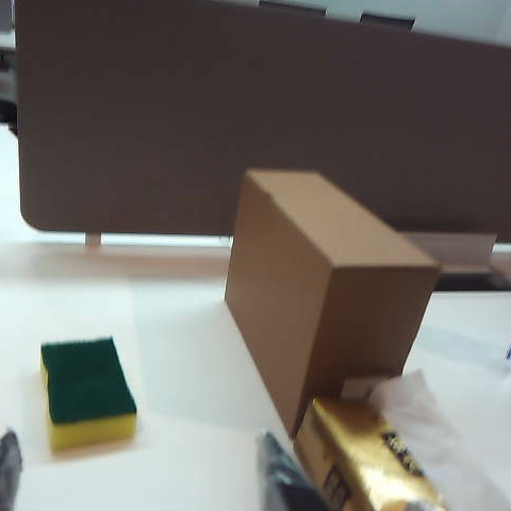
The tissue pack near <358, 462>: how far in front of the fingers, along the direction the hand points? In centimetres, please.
Approx. 16.8 centimetres.
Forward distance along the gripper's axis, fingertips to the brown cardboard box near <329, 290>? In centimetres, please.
Estimated 24.4 centimetres.
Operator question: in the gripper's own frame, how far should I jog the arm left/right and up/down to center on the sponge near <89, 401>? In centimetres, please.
The alignment correction needed for the sponge near <89, 401> in the gripper's frame is 7.3 centimetres left and 22.1 centimetres down.
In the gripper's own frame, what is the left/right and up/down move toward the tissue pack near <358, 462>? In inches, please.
Move the gripper 5.1 inches right and 8.5 inches down.
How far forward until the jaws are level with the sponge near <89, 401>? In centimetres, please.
22.9 centimetres.
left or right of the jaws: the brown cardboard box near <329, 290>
Right.
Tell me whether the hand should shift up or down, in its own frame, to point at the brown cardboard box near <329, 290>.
You'd move down.
